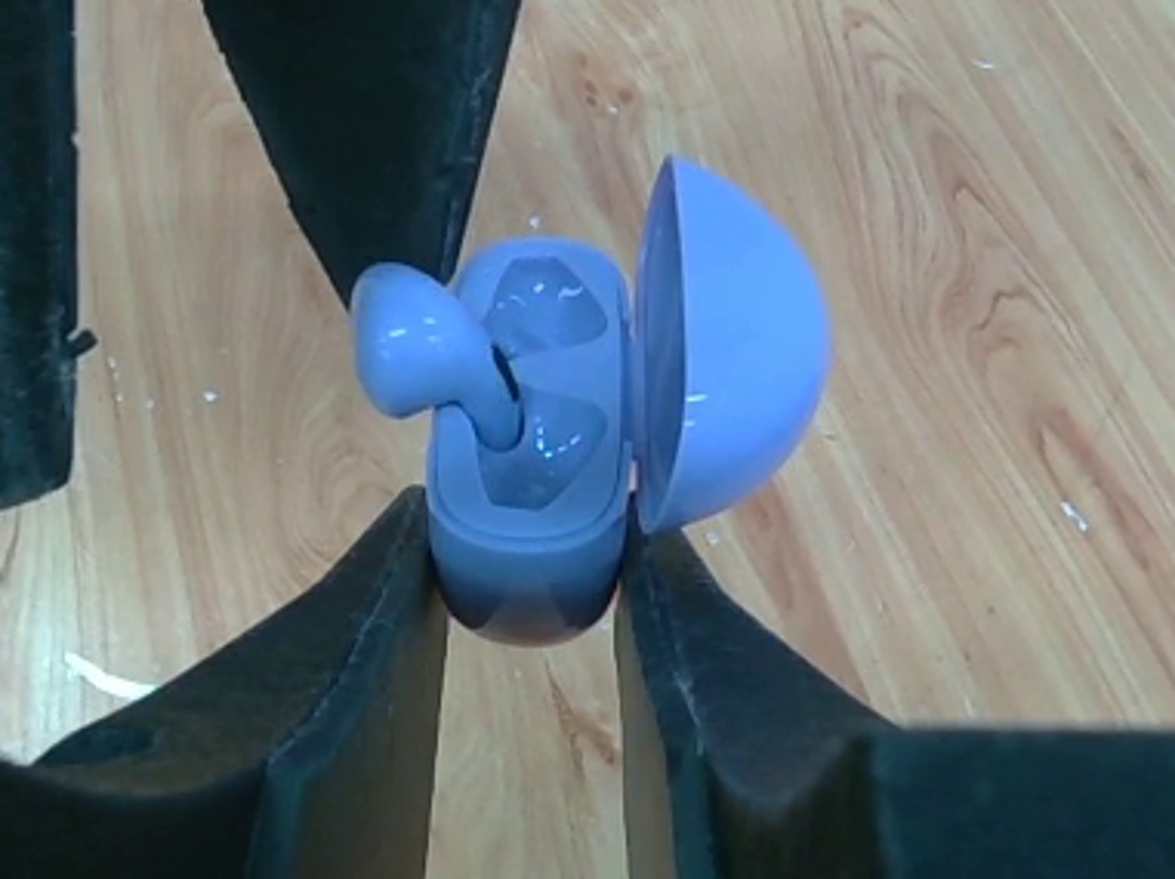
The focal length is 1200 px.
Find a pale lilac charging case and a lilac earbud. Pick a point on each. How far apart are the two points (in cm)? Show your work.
Pale lilac charging case: at (528, 498), depth ≈ 11.9 cm
Lilac earbud: at (420, 337), depth ≈ 11.7 cm
Offset in the image plane ≈ 1.9 cm
Depth offset = 11.9 - 11.7 = 0.2 cm
Distance = sqrt(offset in the image plane^2 + depth offset^2) = sqrt(1.9^2 + 0.2^2) = 1.9 cm
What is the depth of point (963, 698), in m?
0.295
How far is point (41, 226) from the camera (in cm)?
8.1
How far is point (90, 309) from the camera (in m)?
0.306
